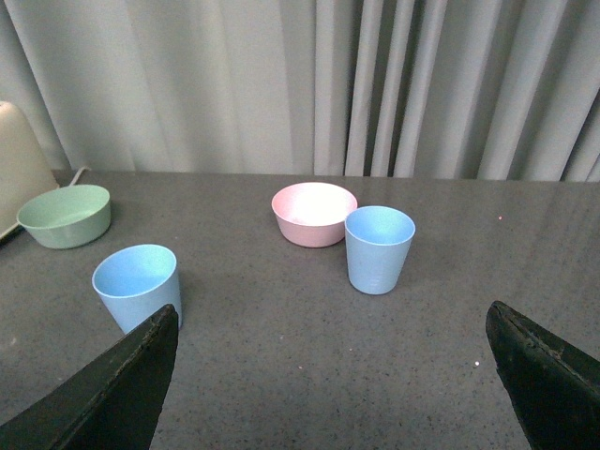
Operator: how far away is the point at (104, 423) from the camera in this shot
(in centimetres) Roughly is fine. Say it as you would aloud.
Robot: Seven centimetres.
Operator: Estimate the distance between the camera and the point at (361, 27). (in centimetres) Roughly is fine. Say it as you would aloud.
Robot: Fifty-four centimetres.
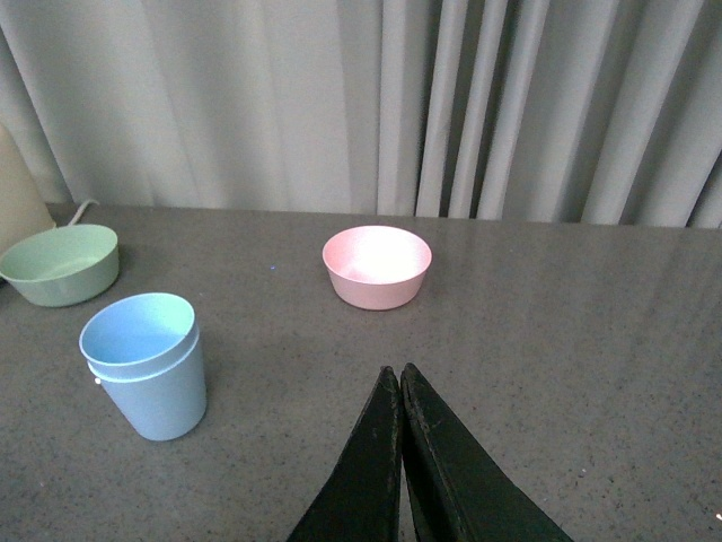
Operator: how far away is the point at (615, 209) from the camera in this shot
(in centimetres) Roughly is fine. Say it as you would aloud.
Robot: Sixty-three centimetres.
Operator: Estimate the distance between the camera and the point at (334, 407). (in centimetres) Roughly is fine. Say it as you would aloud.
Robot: Thirty-seven centimetres.
